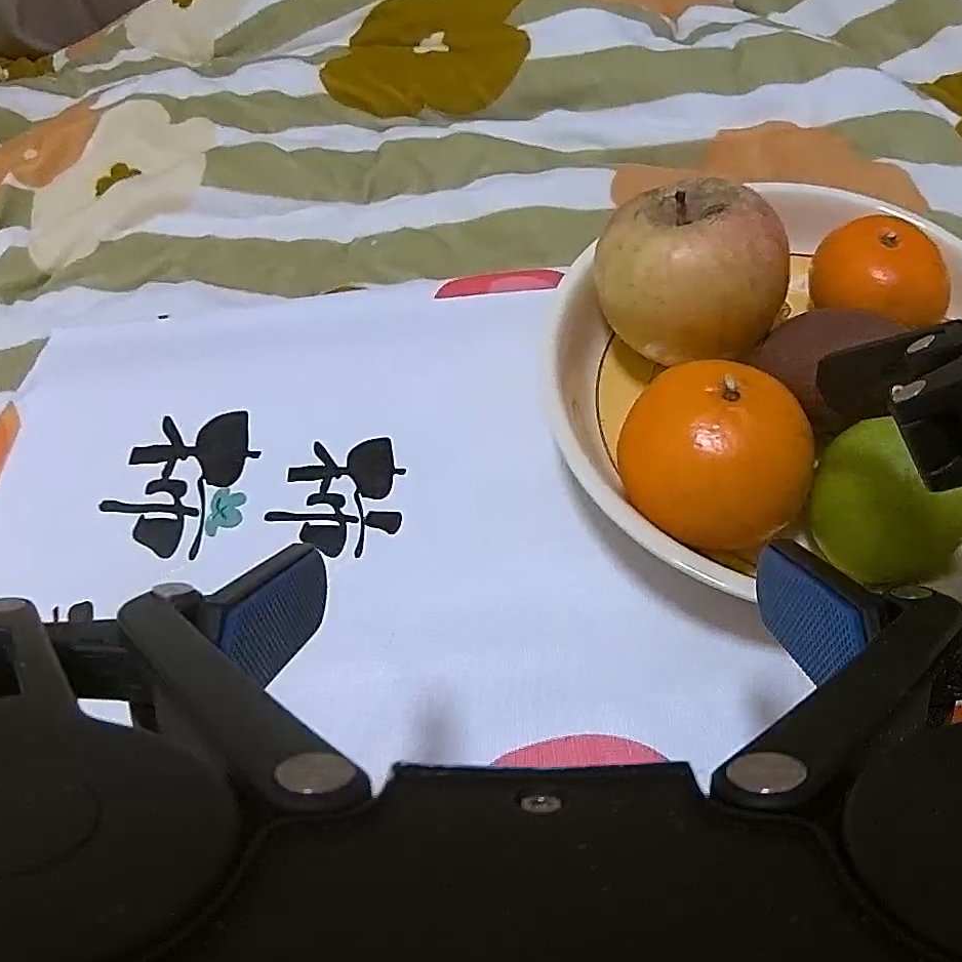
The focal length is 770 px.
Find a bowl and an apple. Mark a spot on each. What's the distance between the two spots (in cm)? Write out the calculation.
Bowl: pixel (594, 377), depth ≈ 28.7 cm
Apple: pixel (691, 267), depth ≈ 24.9 cm
Difference across the image ≈ 4.7 cm
Depth difference = 28.7 - 24.9 = 3.8 cm
Straight-line distance = sqrt(difference across the image^2 + depth difference^2) = sqrt(4.7^2 + 3.8^2) = 6.0 cm
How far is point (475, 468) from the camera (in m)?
0.28
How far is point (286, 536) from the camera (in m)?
0.27
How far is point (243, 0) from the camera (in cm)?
99.6
